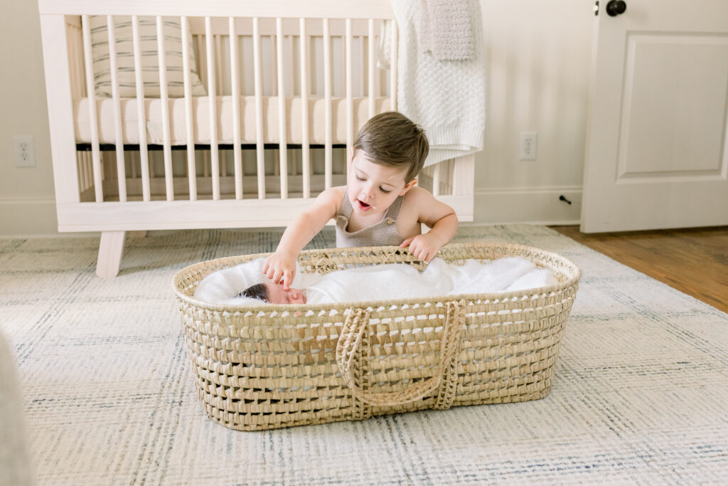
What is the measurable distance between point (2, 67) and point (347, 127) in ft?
4.16

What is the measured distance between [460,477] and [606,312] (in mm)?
801

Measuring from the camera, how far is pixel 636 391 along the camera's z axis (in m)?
1.05

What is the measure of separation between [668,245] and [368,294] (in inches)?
58.7

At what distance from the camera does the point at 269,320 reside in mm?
833

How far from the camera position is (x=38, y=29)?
2.11 m

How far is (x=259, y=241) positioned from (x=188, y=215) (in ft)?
1.47

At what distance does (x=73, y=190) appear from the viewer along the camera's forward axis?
5.77ft

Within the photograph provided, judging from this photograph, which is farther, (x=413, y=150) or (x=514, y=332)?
(x=413, y=150)

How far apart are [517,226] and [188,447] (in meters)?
1.86

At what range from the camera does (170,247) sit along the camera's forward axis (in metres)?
2.16

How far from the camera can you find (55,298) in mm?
1562

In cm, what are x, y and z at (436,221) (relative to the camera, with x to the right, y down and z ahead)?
(17, -5, 142)

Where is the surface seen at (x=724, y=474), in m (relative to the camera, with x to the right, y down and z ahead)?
(0.48, 0.31, 0.81)

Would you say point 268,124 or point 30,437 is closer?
point 30,437

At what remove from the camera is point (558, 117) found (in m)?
2.48

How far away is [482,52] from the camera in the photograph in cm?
179

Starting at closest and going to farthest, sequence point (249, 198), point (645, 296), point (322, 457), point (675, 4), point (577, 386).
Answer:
1. point (322, 457)
2. point (577, 386)
3. point (645, 296)
4. point (249, 198)
5. point (675, 4)

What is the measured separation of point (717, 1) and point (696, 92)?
33cm

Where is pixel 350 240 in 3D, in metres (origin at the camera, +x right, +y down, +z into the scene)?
(-0.03, -0.01, 1.41)

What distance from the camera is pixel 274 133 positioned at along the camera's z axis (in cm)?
181

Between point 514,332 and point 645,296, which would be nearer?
point 514,332

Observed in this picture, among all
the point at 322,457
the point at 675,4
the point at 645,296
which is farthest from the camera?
the point at 675,4
